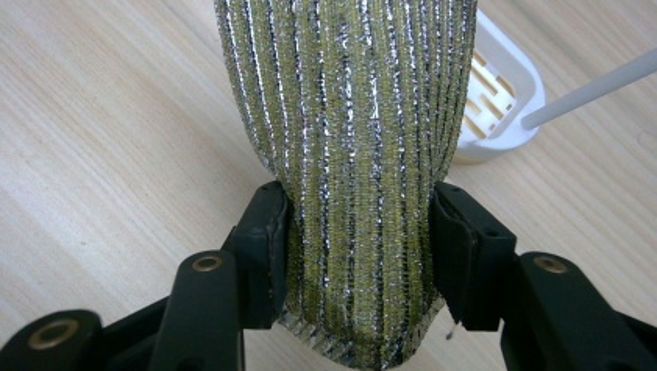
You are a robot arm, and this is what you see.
Can you measure the sponge at x=356, y=155 to the point at x=136, y=349? 57 millimeters
Is the gap between the camera and the point at x=119, y=38 smaller than 80 millimeters? Write 1 for yes and 0 for no. 0
is the rack at x=497, y=98 further away than 360 millimeters from cam
Write 1 for yes and 0 for no. 0
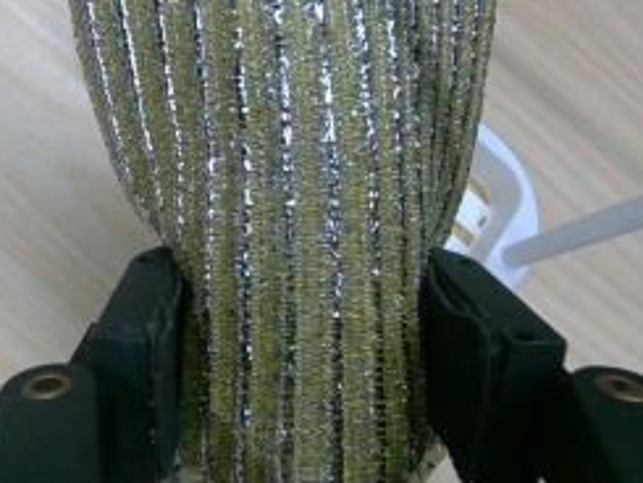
Can you measure the point at x=544, y=279 to the fabric at x=297, y=203? 169 millimeters
Is the gap between the camera and the fabric at x=297, y=203 smaller than 40 millimeters? Write 1 for yes and 0 for no. 0
is the point at x=80, y=405 further away than 100 millimeters from cam
Write 1 for yes and 0 for no. 0
